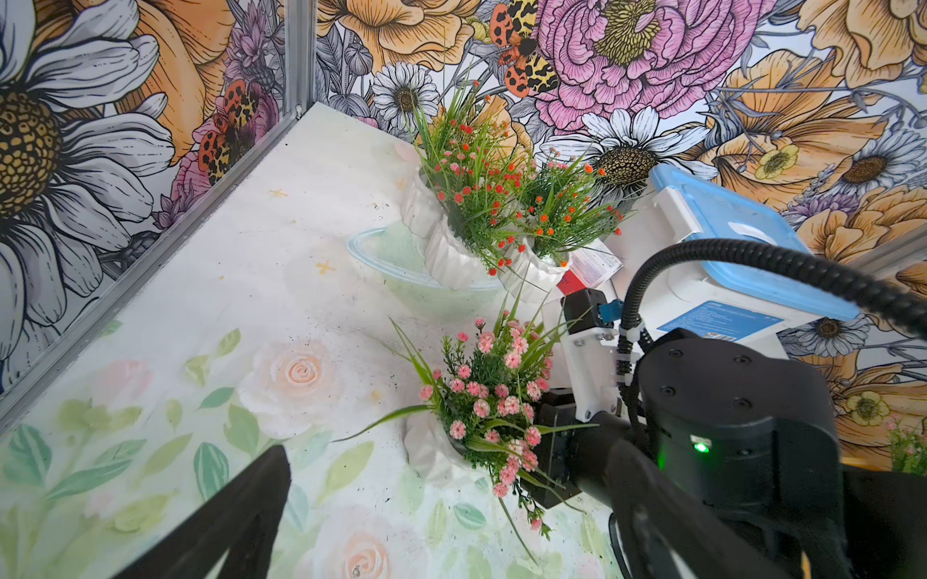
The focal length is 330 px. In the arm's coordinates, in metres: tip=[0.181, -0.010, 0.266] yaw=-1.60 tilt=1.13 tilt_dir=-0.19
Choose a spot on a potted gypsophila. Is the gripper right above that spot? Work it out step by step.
Potted gypsophila: at (478, 406)
Spot straight below the gripper: (358, 512)
Gap right in the image ≈ 0.060 m
Gap up in the image ≈ 0.054 m
Image right, in the arm's axes = (cos(yaw), sin(yaw)) = (cos(-1.60), sin(-1.60)) = (-0.029, -1.000)
Image up, in the arm's axes = (-sin(yaw), cos(yaw)) = (1.000, -0.029)
Move = gap right * image right + gap up * image up = 0.060 * (-0.029, -1.000) + 0.054 * (1.000, -0.029) = (0.052, -0.062) m
Goal = tip + move = (0.181, -0.010) + (0.052, -0.062) = (0.233, -0.072) m
Length of the move = sqrt(0.052^2 + (-0.062)^2) = 0.081 m
Lined up (within 0.02 m)? 0.081 >= 0.02, so no
